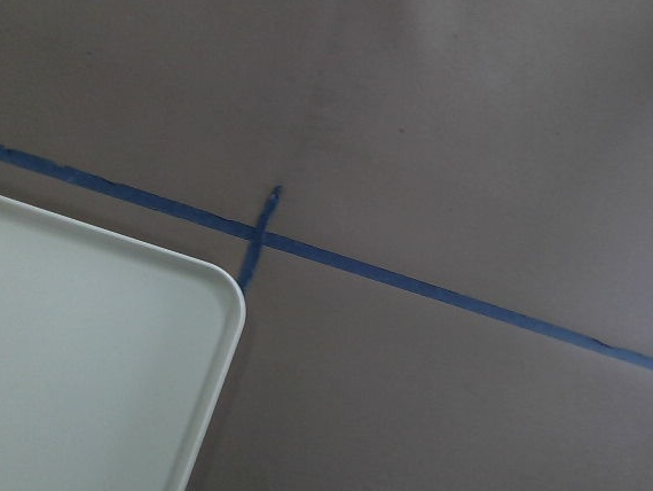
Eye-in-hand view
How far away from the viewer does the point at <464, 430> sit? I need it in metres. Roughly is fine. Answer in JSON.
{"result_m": 0.40}
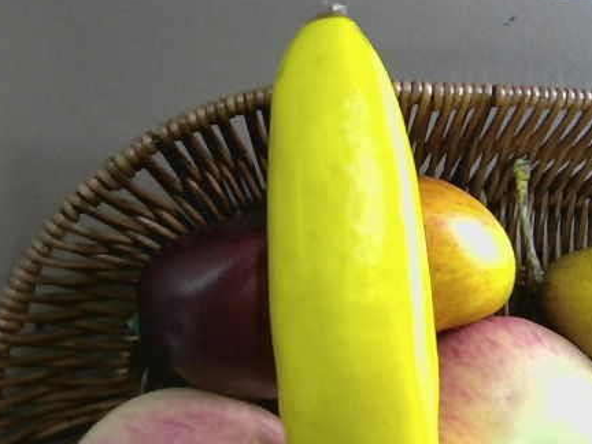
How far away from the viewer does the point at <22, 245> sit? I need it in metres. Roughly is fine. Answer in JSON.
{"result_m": 0.23}
